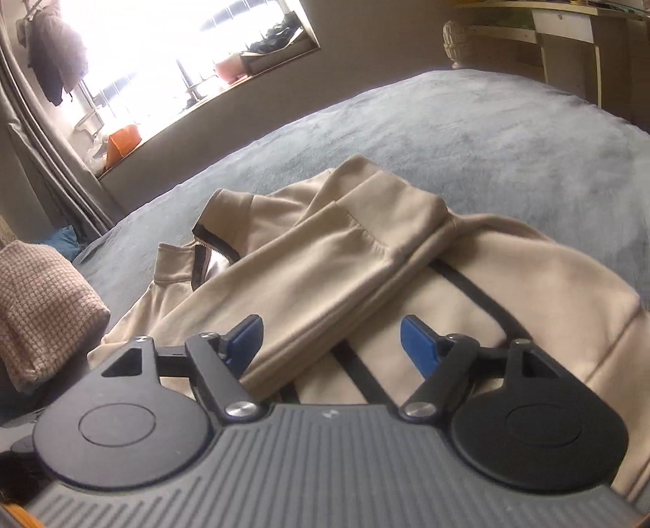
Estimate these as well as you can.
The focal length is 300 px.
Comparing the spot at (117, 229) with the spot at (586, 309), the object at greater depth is the spot at (117, 229).
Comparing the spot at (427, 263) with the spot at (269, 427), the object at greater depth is the spot at (427, 263).
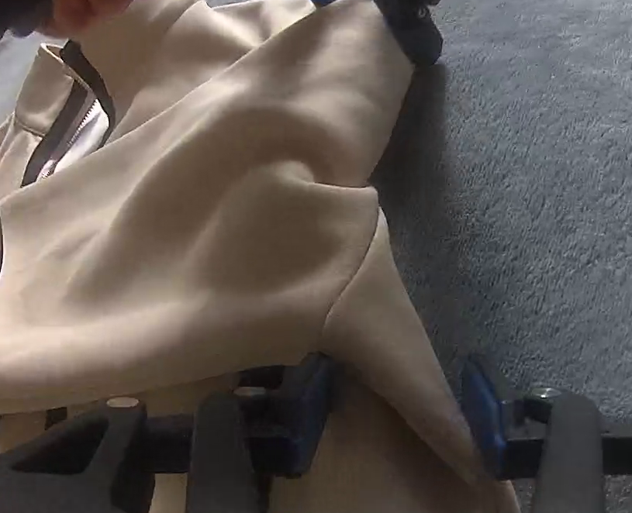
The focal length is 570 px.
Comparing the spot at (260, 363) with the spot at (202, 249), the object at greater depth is the spot at (202, 249).
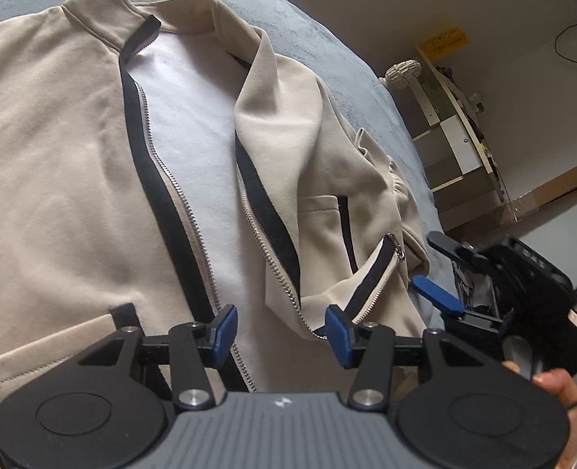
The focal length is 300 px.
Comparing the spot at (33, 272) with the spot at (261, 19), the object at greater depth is the spot at (261, 19).
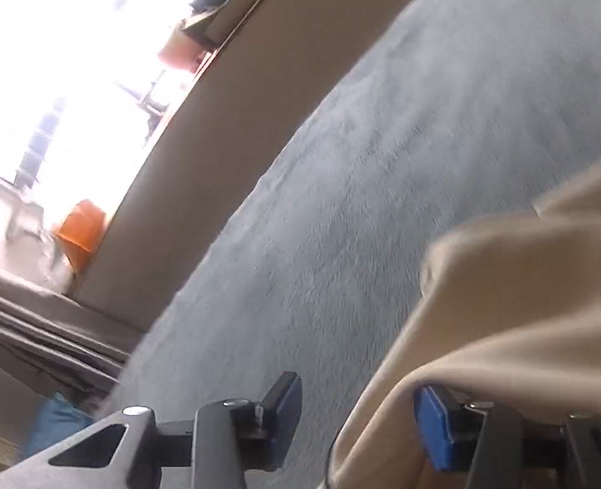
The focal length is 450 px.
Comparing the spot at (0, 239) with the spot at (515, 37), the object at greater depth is the spot at (0, 239).
